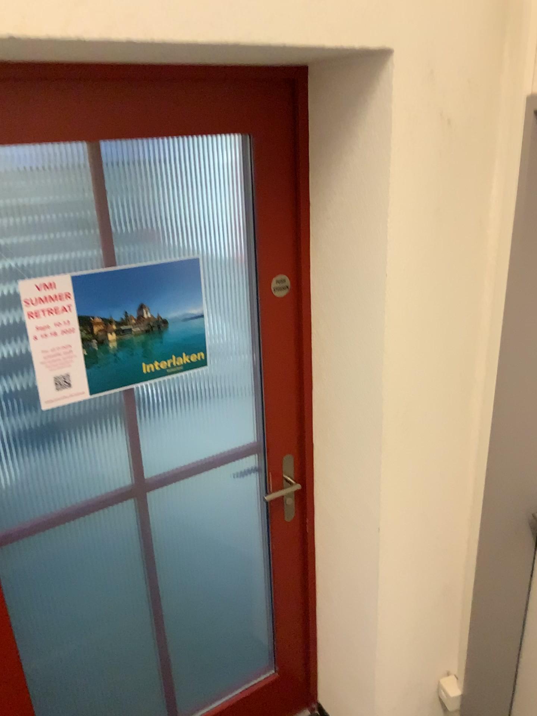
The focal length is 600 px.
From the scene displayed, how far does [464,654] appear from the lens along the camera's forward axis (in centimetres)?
182

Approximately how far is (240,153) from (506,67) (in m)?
0.62

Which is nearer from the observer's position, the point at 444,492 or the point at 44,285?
the point at 44,285

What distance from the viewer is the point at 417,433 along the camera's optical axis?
1551mm

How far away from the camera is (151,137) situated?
128 cm

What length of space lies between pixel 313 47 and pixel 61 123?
0.50 metres

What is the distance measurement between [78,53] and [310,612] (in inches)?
70.0

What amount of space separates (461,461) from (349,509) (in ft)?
1.11

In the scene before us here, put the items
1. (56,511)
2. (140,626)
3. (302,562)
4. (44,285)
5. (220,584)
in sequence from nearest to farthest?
(44,285) → (56,511) → (140,626) → (220,584) → (302,562)

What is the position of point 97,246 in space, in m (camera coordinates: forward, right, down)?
(1.36, -0.39, -0.24)

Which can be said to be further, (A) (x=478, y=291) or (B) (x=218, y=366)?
(B) (x=218, y=366)

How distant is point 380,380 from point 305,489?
1.84 ft

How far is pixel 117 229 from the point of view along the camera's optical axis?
2.26 metres

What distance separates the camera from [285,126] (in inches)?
56.7

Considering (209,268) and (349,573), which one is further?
(209,268)

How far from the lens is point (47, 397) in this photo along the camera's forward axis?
1.35 metres

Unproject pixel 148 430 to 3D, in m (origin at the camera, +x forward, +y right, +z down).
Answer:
(2.81, -0.56, 0.38)

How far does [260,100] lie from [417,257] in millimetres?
518

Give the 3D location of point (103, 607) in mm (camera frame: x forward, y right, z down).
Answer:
(1596, -439, 688)

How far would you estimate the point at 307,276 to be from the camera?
1.62 metres

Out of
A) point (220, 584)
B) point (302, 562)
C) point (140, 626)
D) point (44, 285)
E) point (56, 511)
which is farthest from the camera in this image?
point (302, 562)

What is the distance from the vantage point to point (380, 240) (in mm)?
1326

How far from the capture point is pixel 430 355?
1.49 metres
